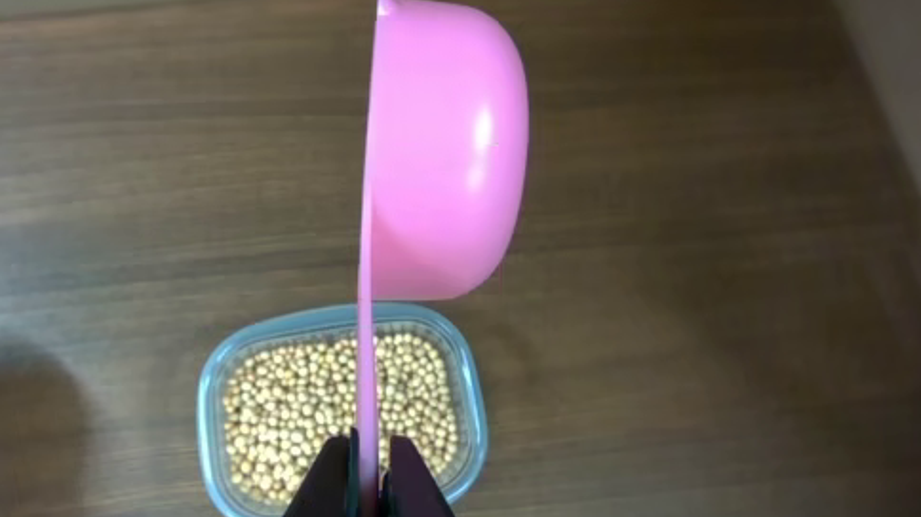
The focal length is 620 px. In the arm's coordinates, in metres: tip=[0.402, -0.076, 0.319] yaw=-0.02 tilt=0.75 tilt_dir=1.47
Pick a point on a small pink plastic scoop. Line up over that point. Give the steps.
Small pink plastic scoop: at (446, 147)
Spot straight below the gripper: (335, 450)
Gap right in the picture ≈ 0.014 m
Gap up in the picture ≈ 0.055 m
Picture right, in the arm's axes = (cos(yaw), sin(yaw)) = (cos(-0.02), sin(-0.02)) = (1.000, -0.020)
Picture up, in the arm's axes = (-sin(yaw), cos(yaw)) = (0.020, 1.000)
Move = gap right × picture right + gap up × picture up = 0.014 × (1.000, -0.020) + 0.055 × (0.020, 1.000) = (0.015, 0.055) m
Goal = tip + move = (0.402, -0.076) + (0.015, 0.055) = (0.417, -0.021) m
Distance to move = √(0.015² + 0.055²) = 0.057 m
Lined up before the move (within 0.02 m)? 0.057 ≥ 0.02, so no
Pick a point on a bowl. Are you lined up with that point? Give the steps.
Bowl: at (324, 324)
Spot straight below the gripper: (335, 450)
Gap right in the picture ≈ -0.009 m
Gap up in the picture ≈ 0.072 m
Picture right, in the arm's axes = (cos(yaw), sin(yaw)) = (cos(-0.02), sin(-0.02)) = (1.000, -0.020)
Picture up, in the arm's axes = (-sin(yaw), cos(yaw)) = (0.020, 1.000)
Move = gap right × picture right + gap up × picture up = -0.009 × (1.000, -0.020) + 0.072 × (0.020, 1.000) = (-0.008, 0.072) m
Goal = tip + move = (0.402, -0.076) + (-0.008, 0.072) = (0.394, -0.004) m
Distance to move = √((-0.008)² + 0.072²) = 0.072 m
Lined up (within 0.02 m)? 0.072 ≥ 0.02, so no
